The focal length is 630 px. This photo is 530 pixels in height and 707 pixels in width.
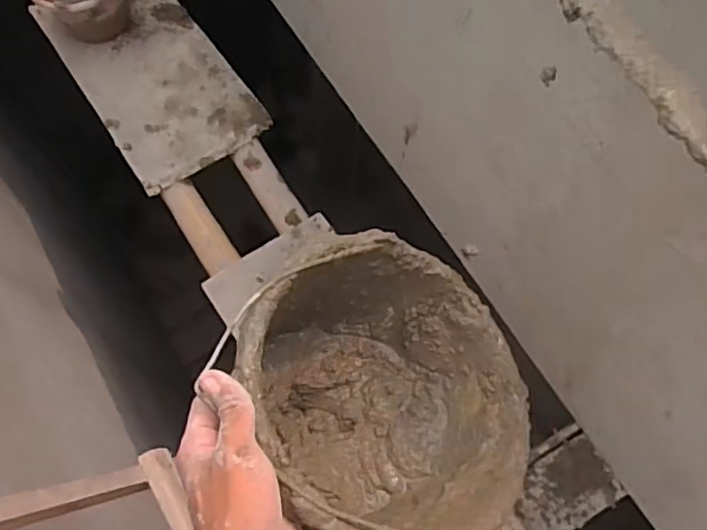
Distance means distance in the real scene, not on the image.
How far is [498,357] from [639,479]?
88.1 centimetres

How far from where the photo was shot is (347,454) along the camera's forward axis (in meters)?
0.555

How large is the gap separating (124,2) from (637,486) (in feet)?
5.583

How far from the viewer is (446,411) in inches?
22.52

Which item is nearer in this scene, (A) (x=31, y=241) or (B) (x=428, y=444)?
(B) (x=428, y=444)

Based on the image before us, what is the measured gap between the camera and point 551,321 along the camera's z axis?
1210mm

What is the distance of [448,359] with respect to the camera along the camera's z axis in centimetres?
56.9

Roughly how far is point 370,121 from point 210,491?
1324 mm

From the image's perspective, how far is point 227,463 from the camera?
1.117ft

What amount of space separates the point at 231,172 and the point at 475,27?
748 millimetres

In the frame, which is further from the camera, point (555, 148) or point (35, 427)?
point (35, 427)

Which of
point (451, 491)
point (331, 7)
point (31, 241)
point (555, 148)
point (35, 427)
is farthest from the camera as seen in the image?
point (31, 241)

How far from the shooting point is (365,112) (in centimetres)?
157.7

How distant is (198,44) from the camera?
1629 mm

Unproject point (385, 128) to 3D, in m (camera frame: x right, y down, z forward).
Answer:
(0.074, -0.328, 1.513)

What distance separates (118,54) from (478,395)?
57.46 inches

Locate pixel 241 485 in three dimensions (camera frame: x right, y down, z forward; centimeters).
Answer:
(-6.0, 11.7, 33.5)

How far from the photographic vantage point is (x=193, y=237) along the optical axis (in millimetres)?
1434

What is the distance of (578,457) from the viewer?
136.4 cm

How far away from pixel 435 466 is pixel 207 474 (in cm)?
25.1

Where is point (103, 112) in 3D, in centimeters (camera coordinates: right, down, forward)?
(-65.7, -39.9, 161.5)

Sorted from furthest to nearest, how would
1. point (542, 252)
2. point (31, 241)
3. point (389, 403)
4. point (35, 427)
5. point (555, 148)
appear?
point (31, 241)
point (35, 427)
point (542, 252)
point (555, 148)
point (389, 403)
